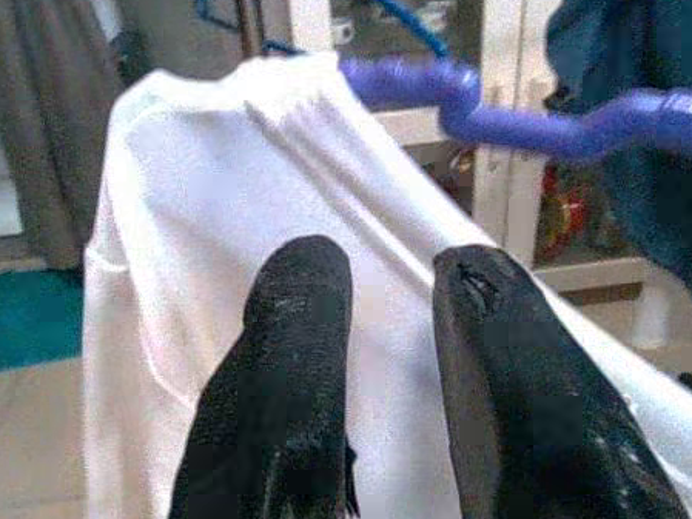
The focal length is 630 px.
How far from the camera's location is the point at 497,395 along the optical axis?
6.5 centimetres

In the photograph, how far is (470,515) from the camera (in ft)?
0.226

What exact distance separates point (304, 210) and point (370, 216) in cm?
1.5

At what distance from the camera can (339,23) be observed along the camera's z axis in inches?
36.64

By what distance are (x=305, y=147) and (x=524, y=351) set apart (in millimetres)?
76

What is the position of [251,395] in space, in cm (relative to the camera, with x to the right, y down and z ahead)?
(-0.9, 1.3, 6.2)

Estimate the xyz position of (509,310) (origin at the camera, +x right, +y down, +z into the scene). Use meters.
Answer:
(0.019, 0.006, 0.074)

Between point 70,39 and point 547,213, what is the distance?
0.882 meters

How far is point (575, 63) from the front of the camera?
0.615m

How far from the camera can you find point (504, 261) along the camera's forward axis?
0.290ft

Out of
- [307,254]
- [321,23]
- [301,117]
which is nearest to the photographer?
[307,254]

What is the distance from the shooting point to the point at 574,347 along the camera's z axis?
7.0 centimetres

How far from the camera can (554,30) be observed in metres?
0.640

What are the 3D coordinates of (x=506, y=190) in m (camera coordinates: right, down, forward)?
(0.267, -0.116, 1.037)

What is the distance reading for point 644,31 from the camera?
1.960ft

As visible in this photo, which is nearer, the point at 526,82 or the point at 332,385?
the point at 332,385

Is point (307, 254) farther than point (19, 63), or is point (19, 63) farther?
point (19, 63)

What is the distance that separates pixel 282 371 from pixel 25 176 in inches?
50.99

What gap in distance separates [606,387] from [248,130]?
9.6cm

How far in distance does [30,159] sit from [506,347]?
1.280 m

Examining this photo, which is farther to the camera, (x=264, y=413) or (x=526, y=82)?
(x=526, y=82)

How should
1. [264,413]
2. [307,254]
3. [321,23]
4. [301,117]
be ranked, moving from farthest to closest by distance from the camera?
[321,23]
[301,117]
[307,254]
[264,413]

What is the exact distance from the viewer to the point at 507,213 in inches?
41.86
